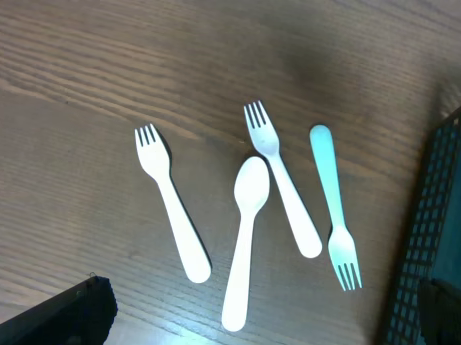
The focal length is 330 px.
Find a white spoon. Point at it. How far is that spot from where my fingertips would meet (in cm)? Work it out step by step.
Where the fingertips would meet: at (258, 295), depth ≈ 9.5 cm
White spoon: at (252, 180), depth ≈ 31.1 cm
Ahead = object depth − fingertip depth = 31.1 − 9.5 = 21.6 cm
Right of the fingertips ≈ -0.8 cm
Down from the fingertips ≈ -3.4 cm
Straight-line distance = √(ahead² + right² + down²) = √(21.6² + (-0.8)² + (-3.4)²) = 21.9 cm
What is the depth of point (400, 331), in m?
0.27
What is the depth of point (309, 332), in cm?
30.0
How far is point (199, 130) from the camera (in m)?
0.32
